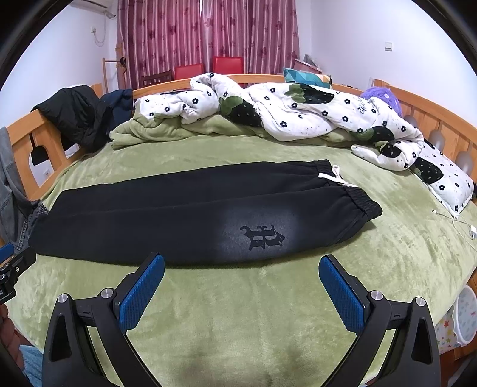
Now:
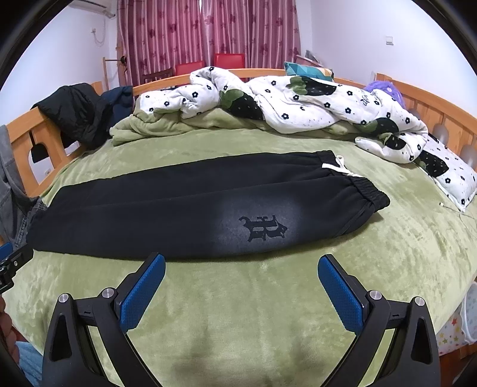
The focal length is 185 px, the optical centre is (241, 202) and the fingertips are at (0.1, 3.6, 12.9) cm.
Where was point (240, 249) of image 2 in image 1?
[242, 256]
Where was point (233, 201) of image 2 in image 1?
[235, 211]
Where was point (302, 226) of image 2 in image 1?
[299, 236]
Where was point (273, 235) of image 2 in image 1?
[272, 244]
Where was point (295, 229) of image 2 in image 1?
[292, 238]
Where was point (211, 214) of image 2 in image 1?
[214, 223]
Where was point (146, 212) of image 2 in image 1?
[151, 219]
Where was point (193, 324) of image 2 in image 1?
[198, 326]
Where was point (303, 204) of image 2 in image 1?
[300, 214]
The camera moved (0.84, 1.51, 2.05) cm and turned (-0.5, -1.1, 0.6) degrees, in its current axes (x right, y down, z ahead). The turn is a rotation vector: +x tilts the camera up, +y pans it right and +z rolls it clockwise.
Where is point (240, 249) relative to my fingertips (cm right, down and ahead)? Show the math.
In image 1: (242, 256)
Lens distortion: small
With the camera's turn undone = (242, 256) rotated by (0.5, 1.1, -0.6) degrees = (246, 254)
Shift in x = 246 - 240 = 6 px, too small to triangulate
Estimated depth ≈ 26.0 cm
Right of the camera = (x - centre x) · depth / focal length = (240 - 241) · 26.0 / 185 = -0.1 cm
Down from the camera = (y - centre y) · depth / focal length = (249 - 202) · 26.0 / 185 = 6.6 cm
From the fingertips = (right, down, depth) - fingertips = (-0.1, 6.6, 26.0) - (0.1, 3.6, 12.9) = (-0.2, 3.0, 13.1) cm
Between the fingers? no
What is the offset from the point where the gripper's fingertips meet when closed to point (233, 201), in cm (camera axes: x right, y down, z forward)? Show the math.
In image 1: (235, 211)
Lens distortion: small
With the camera's turn undone = (235, 211) rotated by (0.5, 1.1, -0.6) degrees = (239, 209)
Shift in y = 209 - 201 = 8 px, too small to triangulate
Estimated depth ≈ 33.0 cm
Right of the camera = (x - centre x) · depth / focal length = (233 - 241) · 33.0 / 185 = -1.4 cm
Down from the camera = (y - centre y) · depth / focal length = (201 - 202) · 33.0 / 185 = -0.2 cm
From the fingertips = (right, down, depth) - fingertips = (-1.4, -0.2, 33.0) - (0.1, 3.6, 12.9) = (-1.5, -3.8, 20.1) cm
Between the fingers? no
